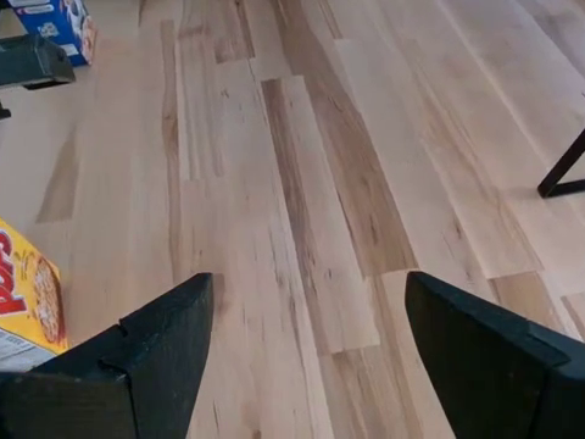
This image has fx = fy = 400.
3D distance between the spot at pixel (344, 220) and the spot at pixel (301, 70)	7.4 inches
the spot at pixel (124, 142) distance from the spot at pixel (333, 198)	8.2 inches
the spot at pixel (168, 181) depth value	13.8 inches
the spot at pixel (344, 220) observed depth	12.7 inches
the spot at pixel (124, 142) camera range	14.8 inches
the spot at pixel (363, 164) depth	13.8 inches
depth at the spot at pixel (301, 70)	16.5 inches
